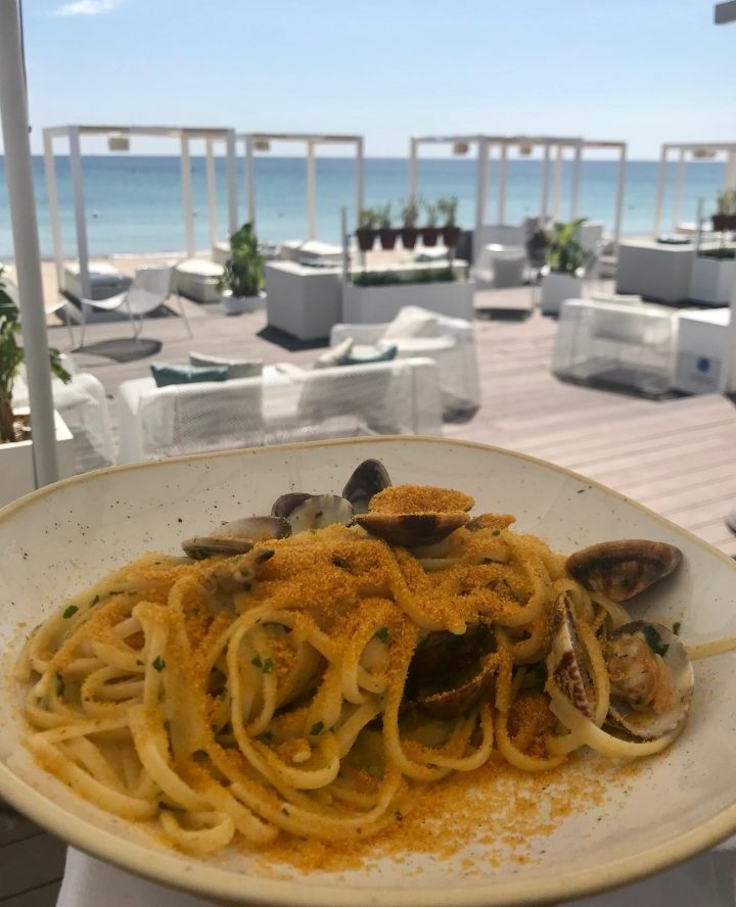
Q: Estimate depth: the linguine pasta at (319,678). (Unit: inches) Tell me briefly.
A: The linguine pasta at (319,678) sits 15.0 in from the camera.
Q: Between the open clam at (629,673) and the linguine pasta at (319,678), how far is it (inches)? Tell me briefly.
A: distance from the linguine pasta at (319,678) to the open clam at (629,673) is roughly 3.6 in
Q: Give me the depth of the spot at (263,633). (Unit: inches) Tell me briefly.
A: Looking through the camera, the spot at (263,633) is about 14.9 in away.
